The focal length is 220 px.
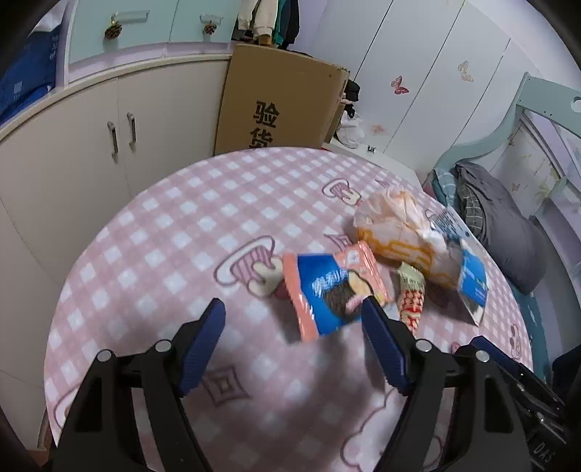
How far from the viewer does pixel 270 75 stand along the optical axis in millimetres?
657

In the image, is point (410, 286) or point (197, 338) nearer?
point (197, 338)

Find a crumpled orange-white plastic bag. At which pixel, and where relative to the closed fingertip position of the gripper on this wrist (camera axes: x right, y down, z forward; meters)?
(394, 221), offset (0.079, -0.051, 0.029)

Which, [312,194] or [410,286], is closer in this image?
[410,286]

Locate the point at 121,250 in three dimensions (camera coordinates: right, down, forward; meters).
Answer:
(-0.118, 0.005, 0.121)

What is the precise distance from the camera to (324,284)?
0.13 meters

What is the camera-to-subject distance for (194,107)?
660mm

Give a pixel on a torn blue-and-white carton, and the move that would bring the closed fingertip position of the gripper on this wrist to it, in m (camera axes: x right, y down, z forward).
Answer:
[468,268], offset (0.136, -0.015, 0.001)

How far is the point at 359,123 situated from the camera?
1173 millimetres

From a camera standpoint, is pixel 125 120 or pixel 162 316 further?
pixel 125 120

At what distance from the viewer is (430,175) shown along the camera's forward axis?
4.357ft

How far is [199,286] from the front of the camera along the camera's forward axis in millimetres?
126

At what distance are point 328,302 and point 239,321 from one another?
0.05 metres

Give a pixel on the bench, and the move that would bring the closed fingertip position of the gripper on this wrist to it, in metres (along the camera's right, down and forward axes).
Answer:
[174, 224], offset (-0.087, -0.048, 0.018)

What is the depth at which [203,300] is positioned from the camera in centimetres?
12.1

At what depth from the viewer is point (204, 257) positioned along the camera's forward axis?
0.459 ft

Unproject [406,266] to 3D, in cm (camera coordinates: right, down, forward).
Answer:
(9.6, 2.0, 16.9)

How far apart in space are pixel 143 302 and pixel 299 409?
107 millimetres

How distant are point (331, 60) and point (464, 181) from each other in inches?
43.70

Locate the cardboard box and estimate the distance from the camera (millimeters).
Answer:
(280, 105), 736 millimeters

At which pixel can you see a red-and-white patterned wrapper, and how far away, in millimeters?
[411,298], 151 millimeters

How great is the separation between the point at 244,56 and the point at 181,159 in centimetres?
48.4
